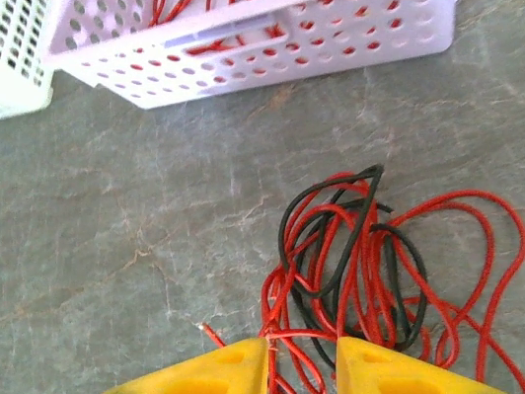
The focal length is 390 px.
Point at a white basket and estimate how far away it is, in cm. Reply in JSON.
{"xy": [375, 21], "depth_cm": 20.1}
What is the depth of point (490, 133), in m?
0.21
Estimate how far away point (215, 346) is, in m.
0.24
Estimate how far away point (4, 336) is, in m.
0.31
